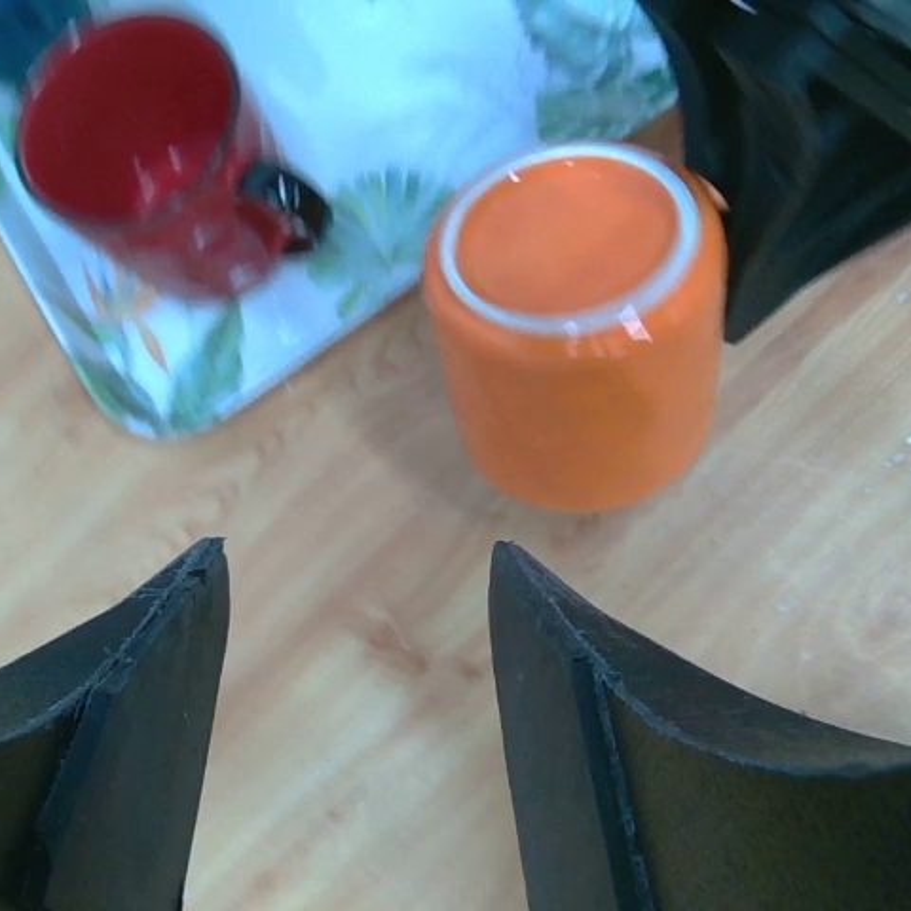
Input: From the camera's view, which side of the dark blue mug seen at (x=10, y=38) should I push, right or left, to slide it toward the red mug seen at (x=150, y=162)?
Output: left
Input: If I'm looking into the lens and want the orange mug seen at (x=576, y=270) moved next to the dark blue mug seen at (x=10, y=38), do I move it to my left or right?
Output: right
Input: If the screen darkens row by row starting at the bottom, which of the dark blue mug seen at (x=10, y=38) or the handle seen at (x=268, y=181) goes dark first?
Output: the handle
Input: Which side of centre, left or right, is the only one the handle is present in?
Output: left
Input: Which side should I shove the red mug seen at (x=150, y=162) from, left or right, so it slides out of the frame across the more distant side edge?
Output: left
Input: Which half, top or bottom, does the handle occupy after the frame is given a three-quarter turn anticlockwise?
Output: top
